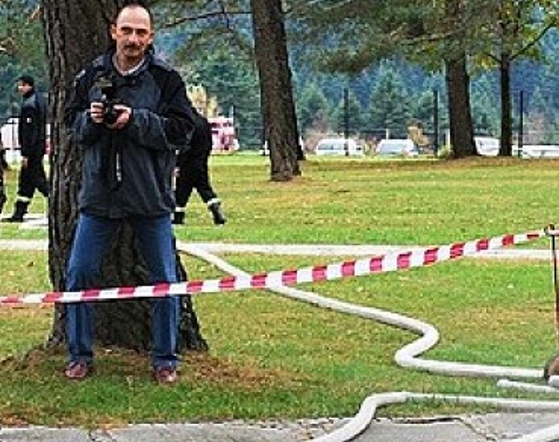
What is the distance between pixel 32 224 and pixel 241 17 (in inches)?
819

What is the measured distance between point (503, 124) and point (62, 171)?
40211 millimetres

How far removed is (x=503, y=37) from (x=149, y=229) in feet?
119

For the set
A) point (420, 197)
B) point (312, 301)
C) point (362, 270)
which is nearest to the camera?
point (362, 270)

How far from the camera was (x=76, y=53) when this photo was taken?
9.53 meters

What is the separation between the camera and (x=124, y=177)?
882 centimetres

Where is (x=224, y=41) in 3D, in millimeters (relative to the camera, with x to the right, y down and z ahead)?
(-1286, -4213, 42871)

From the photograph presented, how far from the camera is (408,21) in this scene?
41352 mm

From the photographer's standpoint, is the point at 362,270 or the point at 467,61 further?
the point at 467,61

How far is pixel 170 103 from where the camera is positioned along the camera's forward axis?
29.2ft

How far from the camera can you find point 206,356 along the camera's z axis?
386 inches

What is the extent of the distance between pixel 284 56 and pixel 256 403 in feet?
88.8

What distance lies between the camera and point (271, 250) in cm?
1737

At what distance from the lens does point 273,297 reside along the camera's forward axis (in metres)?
13.7

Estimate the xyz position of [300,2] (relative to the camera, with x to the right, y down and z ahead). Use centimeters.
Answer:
(49, -508, 4251)

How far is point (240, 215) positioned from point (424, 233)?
441cm

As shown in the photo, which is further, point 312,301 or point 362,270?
point 312,301

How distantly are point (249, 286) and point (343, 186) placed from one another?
70.2 ft

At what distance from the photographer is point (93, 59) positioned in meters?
9.48

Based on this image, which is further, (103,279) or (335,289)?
(335,289)

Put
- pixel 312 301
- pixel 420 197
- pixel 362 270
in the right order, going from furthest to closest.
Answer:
1. pixel 420 197
2. pixel 312 301
3. pixel 362 270

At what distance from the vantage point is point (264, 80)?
34920 millimetres

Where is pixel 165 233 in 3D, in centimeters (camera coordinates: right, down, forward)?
(-56, 6, 899)
